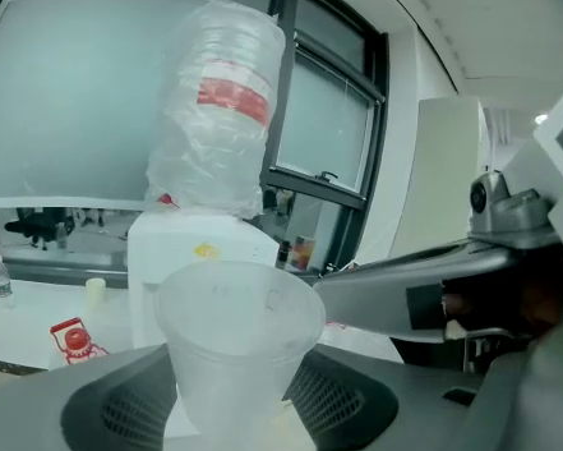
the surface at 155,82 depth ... 66.4 centimeters
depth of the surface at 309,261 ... 179.7 centimeters
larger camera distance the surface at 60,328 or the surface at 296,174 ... The surface at 296,174
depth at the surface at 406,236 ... 122.7 centimeters
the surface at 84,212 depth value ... 64.1 centimeters
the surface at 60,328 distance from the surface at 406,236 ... 173.7 centimeters
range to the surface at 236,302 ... 9.3 centimeters
